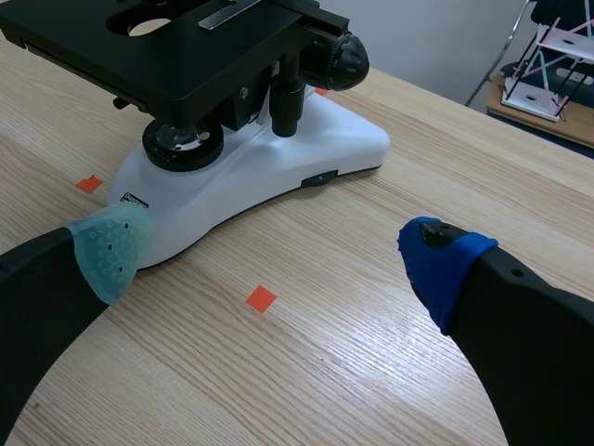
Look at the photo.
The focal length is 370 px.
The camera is 29.5 cm above the table.
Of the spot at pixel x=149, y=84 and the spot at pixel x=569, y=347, the spot at pixel x=569, y=347 is higher.
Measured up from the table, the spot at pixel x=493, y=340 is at 21.6 cm.
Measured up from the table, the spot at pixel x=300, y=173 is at 3.5 cm.
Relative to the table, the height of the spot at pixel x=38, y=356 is 20.1 cm.
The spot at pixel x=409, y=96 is 0.0 cm above the table.
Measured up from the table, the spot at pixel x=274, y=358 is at 0.0 cm.
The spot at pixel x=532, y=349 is 22.7 cm above the table.
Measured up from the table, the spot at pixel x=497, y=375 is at 21.2 cm.
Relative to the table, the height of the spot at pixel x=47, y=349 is 20.0 cm.
